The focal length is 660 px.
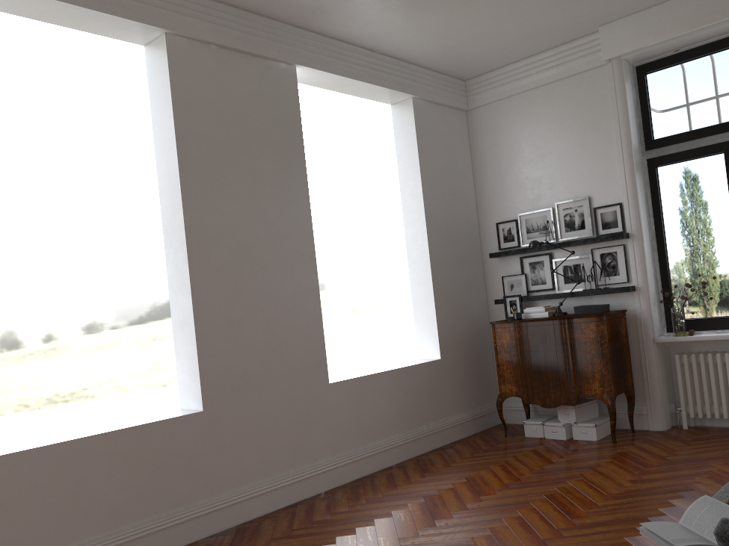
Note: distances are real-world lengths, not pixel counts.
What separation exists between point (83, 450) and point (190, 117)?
246 cm

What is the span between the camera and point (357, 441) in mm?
5866

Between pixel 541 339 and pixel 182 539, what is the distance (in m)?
3.77

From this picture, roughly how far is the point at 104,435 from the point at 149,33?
287 centimetres

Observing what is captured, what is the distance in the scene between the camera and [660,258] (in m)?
6.61

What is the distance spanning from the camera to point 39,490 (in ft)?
12.7

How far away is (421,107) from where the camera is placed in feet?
23.4

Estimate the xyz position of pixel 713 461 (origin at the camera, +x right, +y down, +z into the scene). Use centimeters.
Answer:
(275, 148, 518)

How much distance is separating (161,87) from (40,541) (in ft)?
10.4

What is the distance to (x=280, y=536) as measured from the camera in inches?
176

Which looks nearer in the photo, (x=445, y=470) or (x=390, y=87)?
(x=445, y=470)

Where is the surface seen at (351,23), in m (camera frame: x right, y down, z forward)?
(-0.11, -2.19, 5.90)

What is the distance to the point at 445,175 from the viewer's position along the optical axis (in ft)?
24.1

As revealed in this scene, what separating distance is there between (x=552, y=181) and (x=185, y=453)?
15.3ft

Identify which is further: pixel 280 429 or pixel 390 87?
pixel 390 87

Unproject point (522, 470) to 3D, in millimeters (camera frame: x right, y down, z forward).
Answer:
(1317, 1654, 5486)

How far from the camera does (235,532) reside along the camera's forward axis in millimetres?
4661

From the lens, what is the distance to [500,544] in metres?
3.91

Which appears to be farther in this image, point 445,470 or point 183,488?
point 445,470

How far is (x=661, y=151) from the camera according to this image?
6592mm

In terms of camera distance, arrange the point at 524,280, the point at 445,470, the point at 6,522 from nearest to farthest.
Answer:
the point at 6,522 → the point at 445,470 → the point at 524,280

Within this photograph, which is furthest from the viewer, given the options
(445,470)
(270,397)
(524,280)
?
(524,280)

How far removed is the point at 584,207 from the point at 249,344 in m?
3.79
